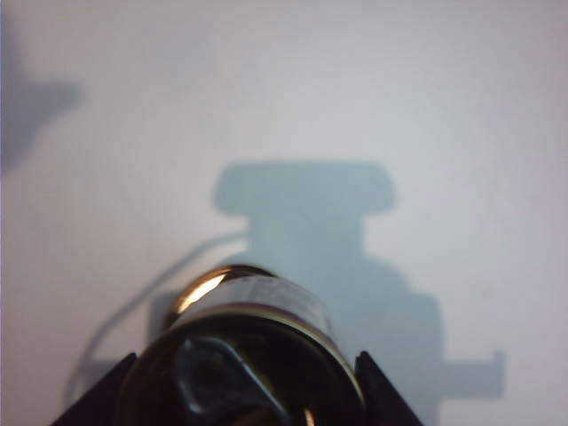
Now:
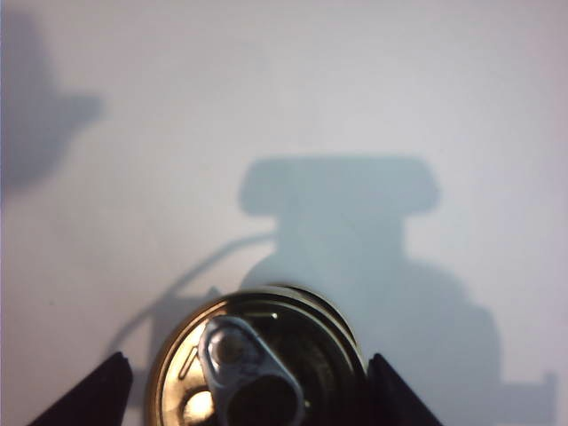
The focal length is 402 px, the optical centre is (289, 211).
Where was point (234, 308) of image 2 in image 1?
moved
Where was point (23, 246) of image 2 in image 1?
out of view
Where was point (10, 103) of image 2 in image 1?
out of view
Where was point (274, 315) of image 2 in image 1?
moved
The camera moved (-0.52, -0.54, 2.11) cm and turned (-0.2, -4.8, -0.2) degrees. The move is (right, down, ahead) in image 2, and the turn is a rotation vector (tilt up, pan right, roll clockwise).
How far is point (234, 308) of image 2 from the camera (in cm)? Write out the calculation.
In image 1: it moved, so can't triangulate
Depth ≈ 10.0 cm
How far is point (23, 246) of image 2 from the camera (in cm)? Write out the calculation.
In image 1: out of view, so can't triangulate
Depth ≈ 18.6 cm
